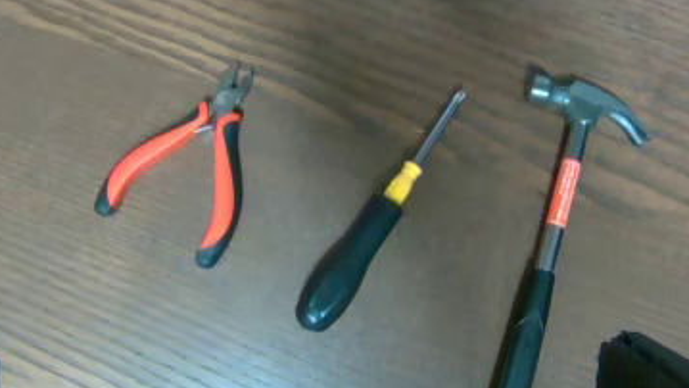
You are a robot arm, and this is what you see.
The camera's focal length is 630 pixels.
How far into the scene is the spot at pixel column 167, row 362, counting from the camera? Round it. 32 cm.
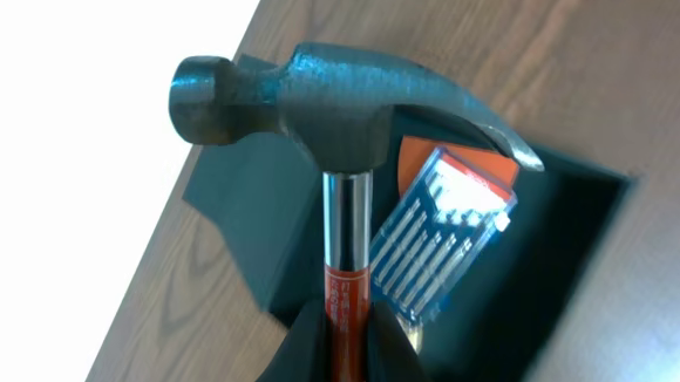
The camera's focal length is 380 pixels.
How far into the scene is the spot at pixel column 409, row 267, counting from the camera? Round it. 31 cm.
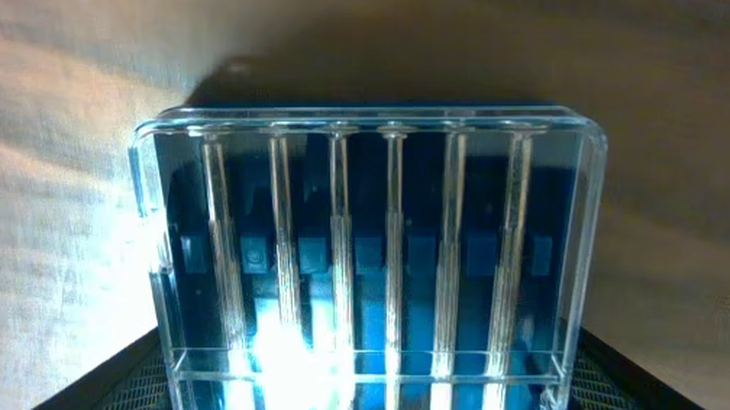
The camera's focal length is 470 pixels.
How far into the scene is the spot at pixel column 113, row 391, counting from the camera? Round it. 7 cm.
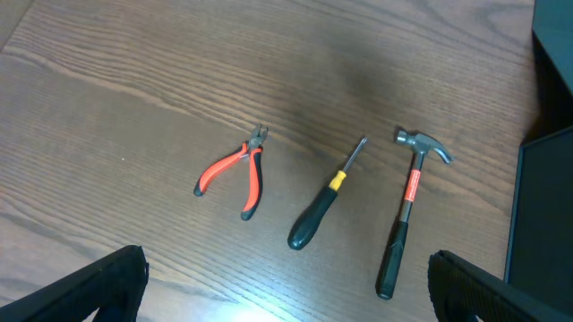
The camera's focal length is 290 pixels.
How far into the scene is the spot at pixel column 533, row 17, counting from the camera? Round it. 37 cm.
